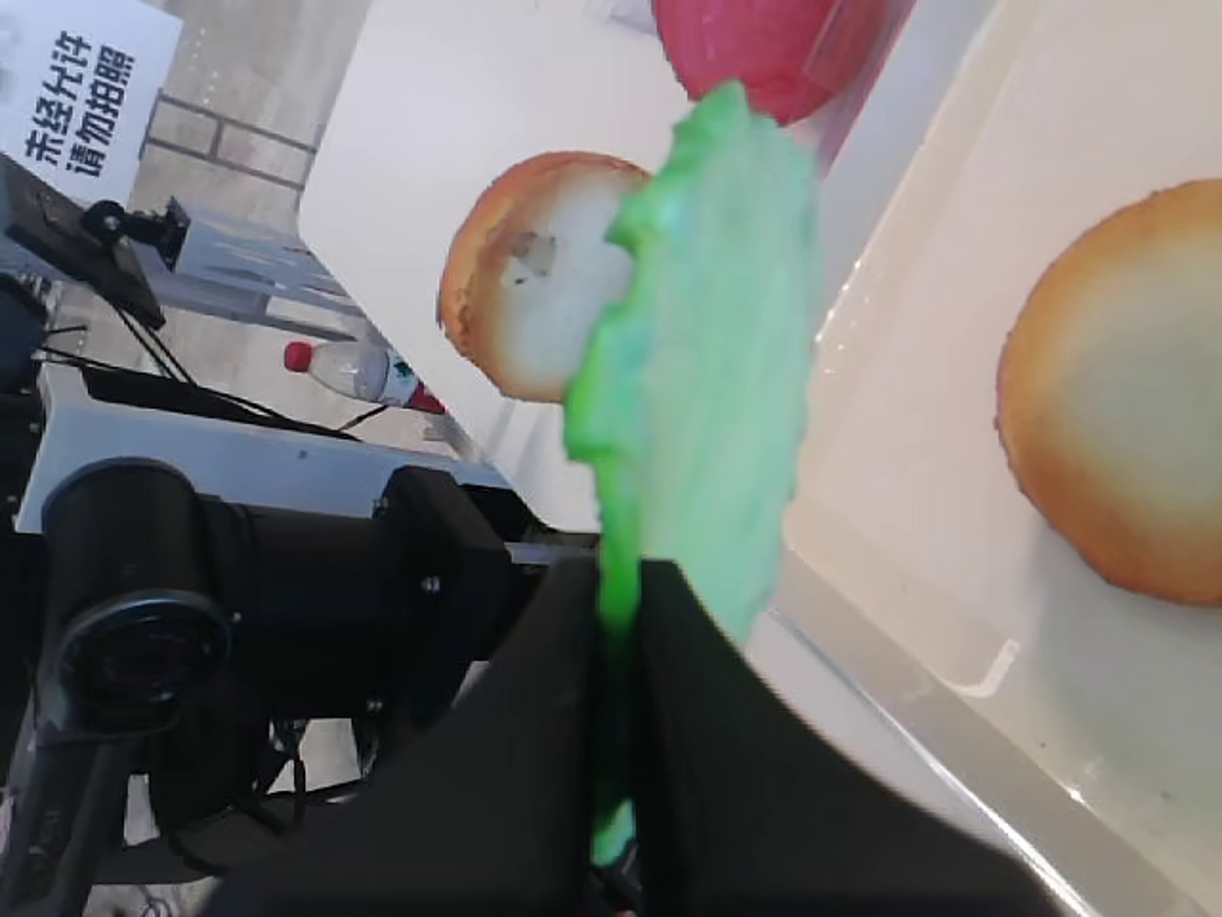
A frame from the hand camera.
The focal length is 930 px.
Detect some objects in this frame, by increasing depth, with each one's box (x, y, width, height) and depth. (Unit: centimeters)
bread bun: [999, 180, 223, 426], 23.4 cm
white tray: [779, 0, 443, 917], 23.9 cm
bread bun: [439, 153, 210, 248], 32.1 cm
plastic bottle: [284, 342, 161, 73], 112.2 cm
white paper sign: [0, 0, 181, 203], 240.6 cm

